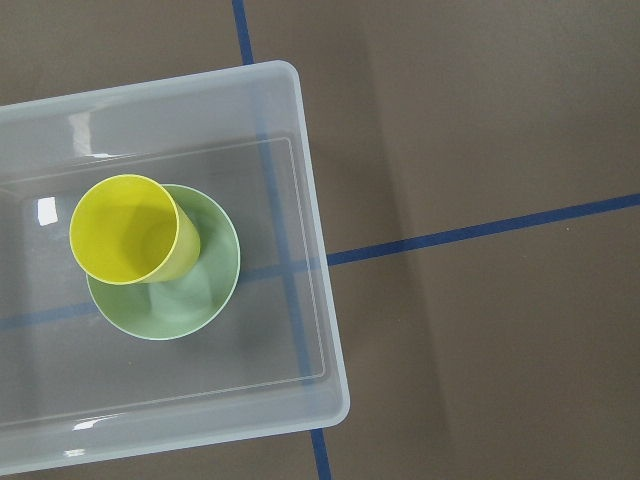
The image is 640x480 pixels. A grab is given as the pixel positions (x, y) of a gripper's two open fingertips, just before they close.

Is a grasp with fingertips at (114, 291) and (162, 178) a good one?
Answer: Yes

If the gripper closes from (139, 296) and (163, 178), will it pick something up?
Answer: Yes

